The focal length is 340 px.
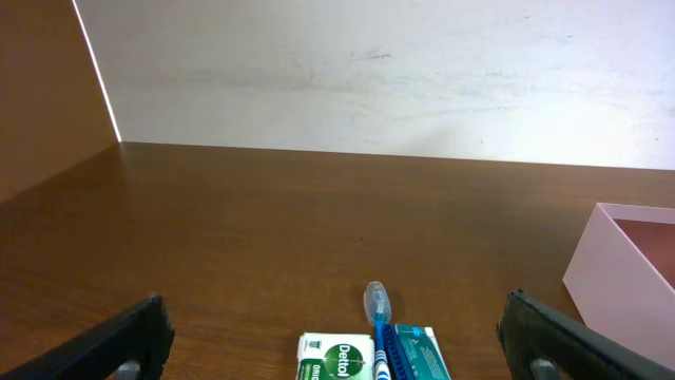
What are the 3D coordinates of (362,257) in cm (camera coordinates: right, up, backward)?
(2.7, -7.3, -38.1)

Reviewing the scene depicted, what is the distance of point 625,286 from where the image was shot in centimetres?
24.9

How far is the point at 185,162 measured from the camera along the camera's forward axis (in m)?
0.613

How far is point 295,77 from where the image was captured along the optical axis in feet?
1.924

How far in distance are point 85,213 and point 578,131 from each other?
2.475ft

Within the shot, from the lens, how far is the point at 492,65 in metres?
0.528

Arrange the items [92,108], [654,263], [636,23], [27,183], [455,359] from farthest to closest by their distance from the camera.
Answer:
[92,108], [27,183], [636,23], [654,263], [455,359]

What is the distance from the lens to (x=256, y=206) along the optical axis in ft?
1.560

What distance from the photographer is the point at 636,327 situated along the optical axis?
23.5 cm

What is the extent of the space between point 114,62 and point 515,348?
76.3 centimetres

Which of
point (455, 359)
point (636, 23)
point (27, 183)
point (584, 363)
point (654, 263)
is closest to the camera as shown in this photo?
point (584, 363)

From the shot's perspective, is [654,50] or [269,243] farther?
[654,50]

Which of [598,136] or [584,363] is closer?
[584,363]

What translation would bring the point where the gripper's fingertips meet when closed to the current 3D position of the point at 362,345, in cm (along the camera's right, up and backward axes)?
(1.8, -7.8, -15.2)

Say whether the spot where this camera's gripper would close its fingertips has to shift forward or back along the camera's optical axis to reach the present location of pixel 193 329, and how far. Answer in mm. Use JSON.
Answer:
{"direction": "forward", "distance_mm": 200}

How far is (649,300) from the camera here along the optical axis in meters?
0.226

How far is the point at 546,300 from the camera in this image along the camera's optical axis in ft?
1.060

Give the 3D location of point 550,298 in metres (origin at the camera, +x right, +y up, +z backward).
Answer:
(0.202, -0.102, -0.324)

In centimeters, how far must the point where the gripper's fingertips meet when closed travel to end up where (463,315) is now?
25.5

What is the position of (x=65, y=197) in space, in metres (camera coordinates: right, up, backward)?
(-0.403, -0.010, -0.501)

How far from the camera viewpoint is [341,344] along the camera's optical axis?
24.9 cm

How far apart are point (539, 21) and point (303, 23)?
13.82 inches

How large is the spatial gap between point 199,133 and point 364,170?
339 millimetres

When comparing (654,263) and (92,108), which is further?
(92,108)

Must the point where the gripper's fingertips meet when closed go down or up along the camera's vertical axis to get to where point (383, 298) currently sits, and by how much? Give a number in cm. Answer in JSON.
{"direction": "down", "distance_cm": 5.9}

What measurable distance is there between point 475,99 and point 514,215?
21.2 cm

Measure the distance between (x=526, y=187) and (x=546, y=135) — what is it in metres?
0.117
